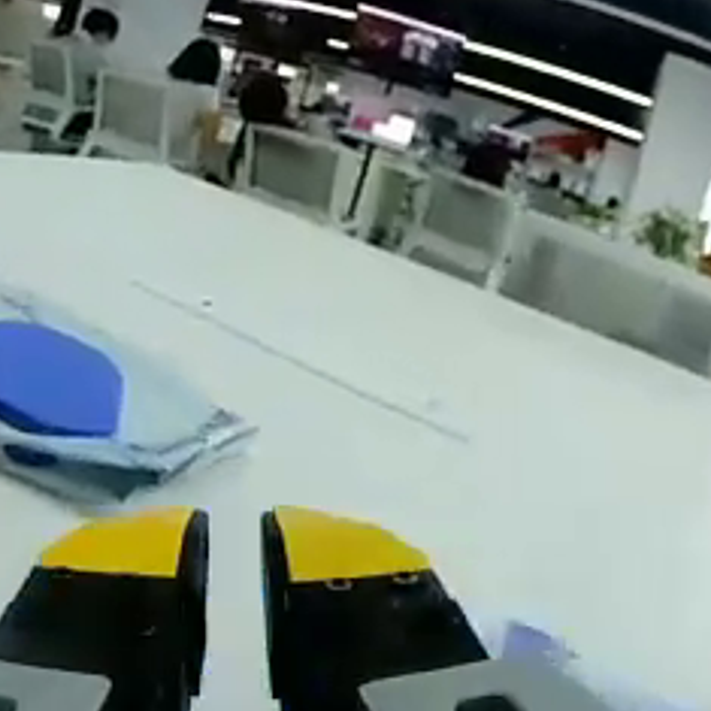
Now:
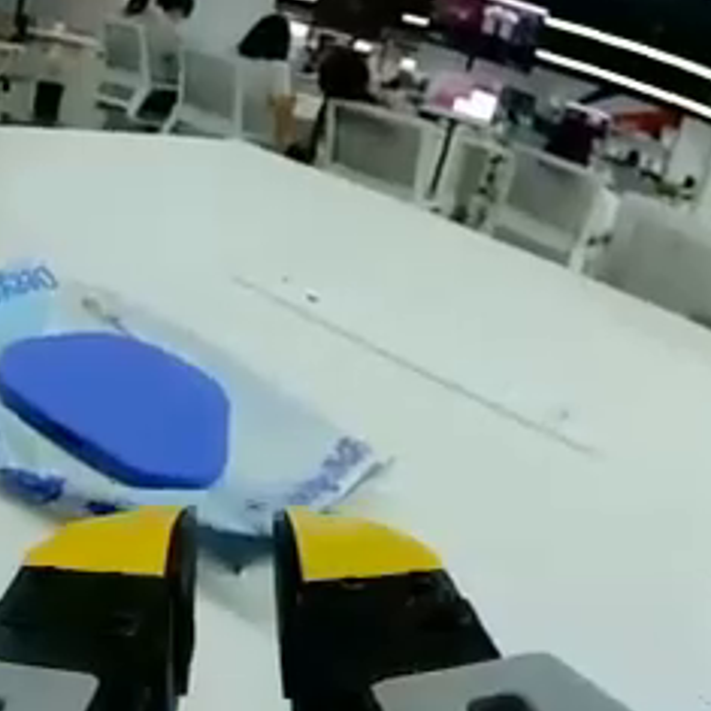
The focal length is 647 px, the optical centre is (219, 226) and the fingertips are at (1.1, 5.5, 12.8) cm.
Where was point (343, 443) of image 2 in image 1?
[219, 412]
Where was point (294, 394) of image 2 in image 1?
[181, 375]
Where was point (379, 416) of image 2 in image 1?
[262, 403]
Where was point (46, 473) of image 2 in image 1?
out of view
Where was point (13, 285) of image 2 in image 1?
out of view
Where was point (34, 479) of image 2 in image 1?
out of view
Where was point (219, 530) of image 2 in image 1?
[106, 465]
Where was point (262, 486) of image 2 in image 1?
[146, 437]
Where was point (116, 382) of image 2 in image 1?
[29, 359]
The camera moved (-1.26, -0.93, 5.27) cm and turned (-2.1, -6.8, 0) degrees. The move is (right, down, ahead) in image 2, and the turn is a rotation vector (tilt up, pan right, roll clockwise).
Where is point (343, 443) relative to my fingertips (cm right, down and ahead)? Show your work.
In image 1: (219, 412)
Lens distortion: too large to triangulate
Estimated depth: about 28.0 cm
Right of the camera: about 5.7 cm
Down from the camera: about 9.9 cm
Offset = (right, down, depth) - fingertips = (5.7, 9.9, 28.0) - (1.1, 5.5, 12.8) = (4.6, 4.4, 15.2) cm
Would closing now pinch that exact spot? no
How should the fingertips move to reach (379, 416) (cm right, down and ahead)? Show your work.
In image 1: (262, 403)
Lens distortion: too large to triangulate
Estimated depth: about 34.5 cm
Right of the camera: about 9.0 cm
Down from the camera: about 10.7 cm
Offset = (right, down, depth) - fingertips = (9.0, 10.7, 34.5) - (1.1, 5.5, 12.8) = (7.9, 5.2, 21.7) cm
Would closing now pinch that exact spot? no
